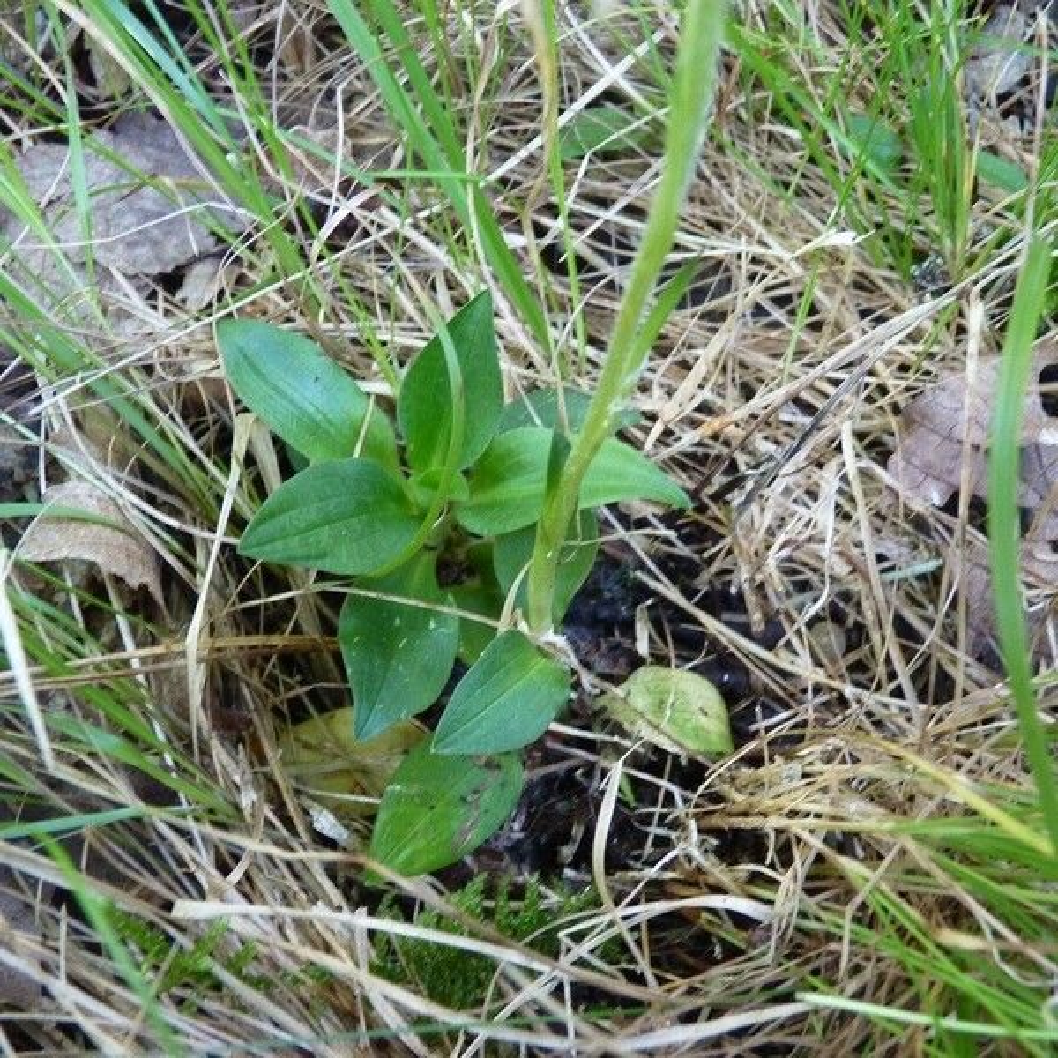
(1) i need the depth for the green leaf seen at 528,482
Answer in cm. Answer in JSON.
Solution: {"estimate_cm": 26.6}
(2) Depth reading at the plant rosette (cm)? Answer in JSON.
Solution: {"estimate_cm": 25.1}
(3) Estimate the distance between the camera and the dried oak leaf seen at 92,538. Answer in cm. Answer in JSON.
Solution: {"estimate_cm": 27.5}
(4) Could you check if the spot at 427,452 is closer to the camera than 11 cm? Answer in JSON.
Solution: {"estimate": false}
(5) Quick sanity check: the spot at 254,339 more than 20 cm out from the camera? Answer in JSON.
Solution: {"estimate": true}
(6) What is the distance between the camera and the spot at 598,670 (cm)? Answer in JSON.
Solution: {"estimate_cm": 28.5}
